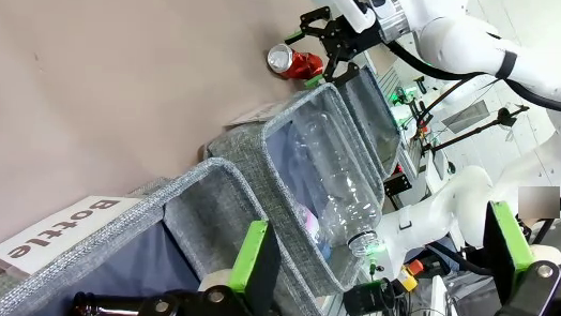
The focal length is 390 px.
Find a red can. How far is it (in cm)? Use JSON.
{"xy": [292, 64], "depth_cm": 67.3}
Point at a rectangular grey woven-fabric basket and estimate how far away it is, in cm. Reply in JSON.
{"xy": [207, 207], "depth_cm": 34.5}
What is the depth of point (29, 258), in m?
0.161
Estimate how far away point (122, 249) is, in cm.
28.2
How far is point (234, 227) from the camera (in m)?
0.346
